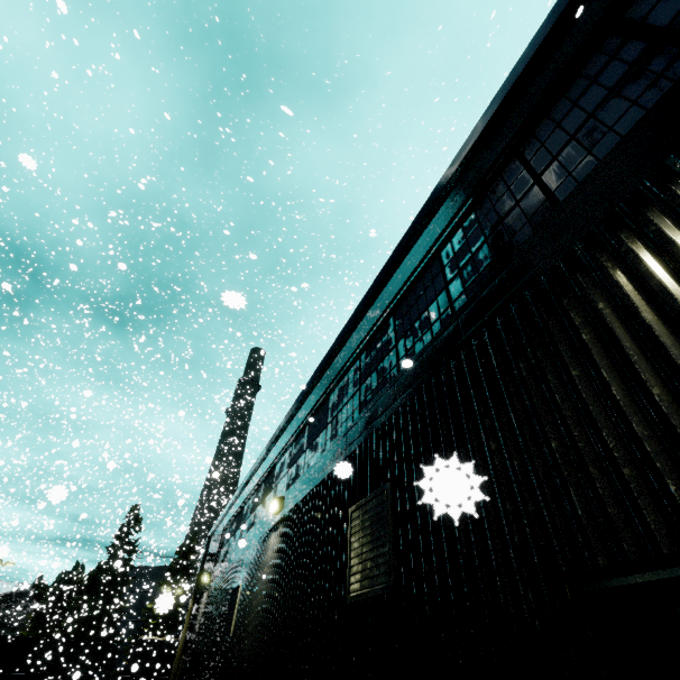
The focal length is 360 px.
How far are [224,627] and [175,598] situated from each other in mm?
45532

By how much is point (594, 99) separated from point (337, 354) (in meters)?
5.47

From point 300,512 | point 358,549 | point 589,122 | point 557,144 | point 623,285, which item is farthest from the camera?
point 300,512

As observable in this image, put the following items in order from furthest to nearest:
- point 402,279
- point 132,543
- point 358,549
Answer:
point 132,543, point 402,279, point 358,549

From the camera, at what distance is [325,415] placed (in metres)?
7.40

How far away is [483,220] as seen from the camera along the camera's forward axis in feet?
13.8

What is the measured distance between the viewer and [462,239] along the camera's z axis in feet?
14.8

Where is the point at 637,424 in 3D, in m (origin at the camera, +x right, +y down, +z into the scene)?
(1.58, 0.45, 1.86)

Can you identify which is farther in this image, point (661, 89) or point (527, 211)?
point (527, 211)

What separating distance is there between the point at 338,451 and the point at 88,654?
4559 cm

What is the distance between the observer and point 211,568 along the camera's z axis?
47.7 ft

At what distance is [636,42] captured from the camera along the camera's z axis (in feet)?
9.61

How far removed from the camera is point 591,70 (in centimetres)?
332

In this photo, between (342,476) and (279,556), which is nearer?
(342,476)

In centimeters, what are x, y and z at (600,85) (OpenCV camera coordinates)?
(228, -221, 315)

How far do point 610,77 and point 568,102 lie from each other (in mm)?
430

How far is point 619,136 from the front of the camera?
278 cm

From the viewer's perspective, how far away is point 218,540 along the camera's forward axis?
15.3m

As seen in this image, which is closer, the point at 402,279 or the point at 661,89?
the point at 661,89

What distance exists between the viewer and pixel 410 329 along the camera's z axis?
507 cm

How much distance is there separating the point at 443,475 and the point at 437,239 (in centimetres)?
458

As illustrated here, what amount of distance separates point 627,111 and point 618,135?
189mm

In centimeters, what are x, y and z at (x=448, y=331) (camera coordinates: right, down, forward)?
(117, -8, 386)
